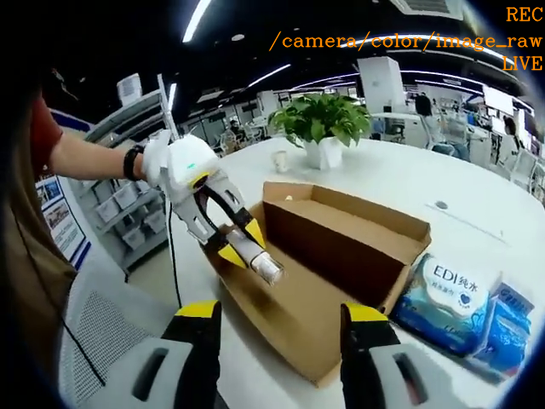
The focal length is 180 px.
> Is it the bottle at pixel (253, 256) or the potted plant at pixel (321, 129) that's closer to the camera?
bottle
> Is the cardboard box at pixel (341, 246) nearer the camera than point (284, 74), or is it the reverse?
cardboard box at pixel (341, 246)
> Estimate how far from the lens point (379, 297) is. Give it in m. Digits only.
0.202
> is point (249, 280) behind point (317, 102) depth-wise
Nope.
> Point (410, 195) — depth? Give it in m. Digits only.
0.395
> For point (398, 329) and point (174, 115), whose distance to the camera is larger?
point (174, 115)
